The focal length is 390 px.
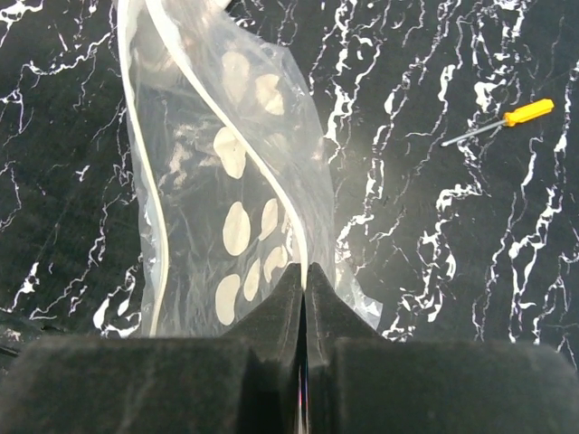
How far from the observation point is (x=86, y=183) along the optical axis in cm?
36.4

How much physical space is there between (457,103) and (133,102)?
362 millimetres

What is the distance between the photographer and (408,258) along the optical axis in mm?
419

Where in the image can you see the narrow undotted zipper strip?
(280, 185)

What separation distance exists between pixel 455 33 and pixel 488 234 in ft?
0.833

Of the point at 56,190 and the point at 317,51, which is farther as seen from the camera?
the point at 317,51

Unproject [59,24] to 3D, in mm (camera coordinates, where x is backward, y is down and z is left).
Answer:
(-381, -182, 218)

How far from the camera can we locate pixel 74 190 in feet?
1.186

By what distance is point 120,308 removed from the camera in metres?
0.354

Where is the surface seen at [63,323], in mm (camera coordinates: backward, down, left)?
(-343, 91, 194)

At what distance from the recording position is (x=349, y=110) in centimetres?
43.1

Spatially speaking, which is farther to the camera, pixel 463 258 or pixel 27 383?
pixel 463 258

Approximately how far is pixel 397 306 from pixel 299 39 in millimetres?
308

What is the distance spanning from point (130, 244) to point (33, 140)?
0.416 ft

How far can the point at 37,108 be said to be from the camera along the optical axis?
36.5 cm

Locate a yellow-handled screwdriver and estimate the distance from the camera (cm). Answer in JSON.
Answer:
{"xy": [529, 112], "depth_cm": 46.6}

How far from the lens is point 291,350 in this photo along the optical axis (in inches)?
3.05

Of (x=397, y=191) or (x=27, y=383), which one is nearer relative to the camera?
(x=27, y=383)

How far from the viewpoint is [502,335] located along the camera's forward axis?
0.429 m
